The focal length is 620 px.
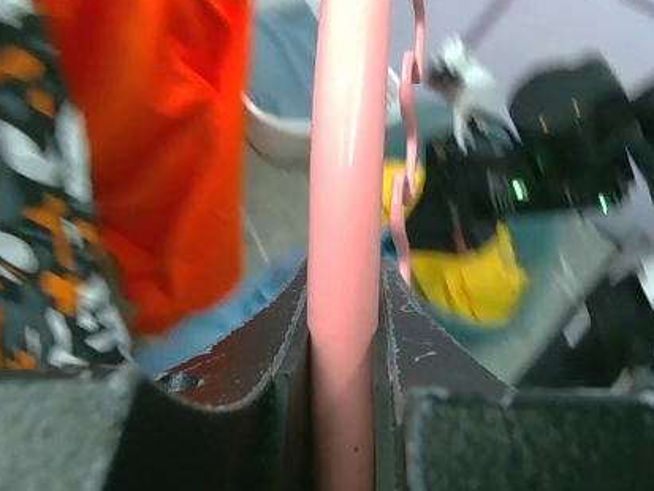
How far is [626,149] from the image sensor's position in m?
0.386

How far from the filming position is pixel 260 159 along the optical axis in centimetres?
83.5

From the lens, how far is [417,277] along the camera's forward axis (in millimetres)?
677

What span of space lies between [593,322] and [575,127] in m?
0.340

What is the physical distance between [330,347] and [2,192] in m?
0.332

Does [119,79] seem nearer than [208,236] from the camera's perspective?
Yes

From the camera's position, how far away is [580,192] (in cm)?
42.0

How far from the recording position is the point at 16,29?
279 millimetres

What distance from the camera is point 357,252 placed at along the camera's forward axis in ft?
0.318

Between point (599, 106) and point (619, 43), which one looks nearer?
point (599, 106)

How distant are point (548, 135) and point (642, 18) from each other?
51.1 cm

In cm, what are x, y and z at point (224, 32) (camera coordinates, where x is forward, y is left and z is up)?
(43.1, 7.2, 15.0)

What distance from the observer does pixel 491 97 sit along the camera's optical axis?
18.58 inches

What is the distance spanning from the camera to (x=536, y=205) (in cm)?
44.6

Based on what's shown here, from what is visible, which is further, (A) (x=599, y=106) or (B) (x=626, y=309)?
(B) (x=626, y=309)

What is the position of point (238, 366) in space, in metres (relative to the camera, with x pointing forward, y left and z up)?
(0.083, 0.011, -0.016)
